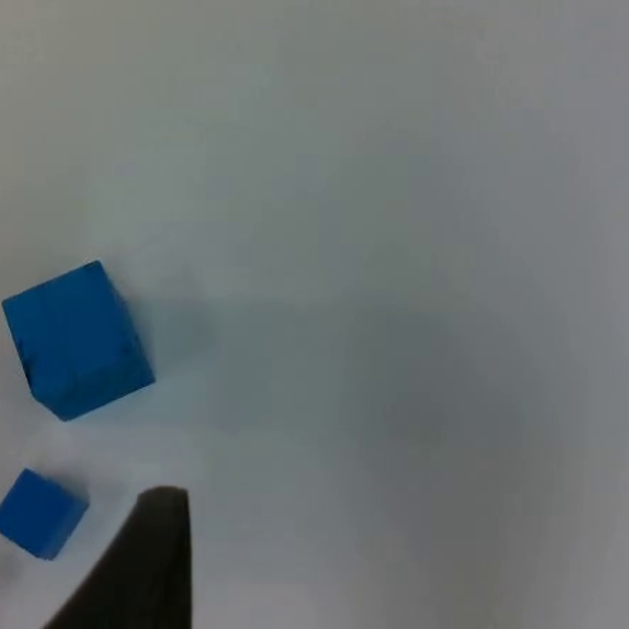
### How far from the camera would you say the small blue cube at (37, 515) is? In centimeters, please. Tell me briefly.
37.9 centimetres.

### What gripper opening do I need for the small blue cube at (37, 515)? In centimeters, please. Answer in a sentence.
It's about 3.4 centimetres across.

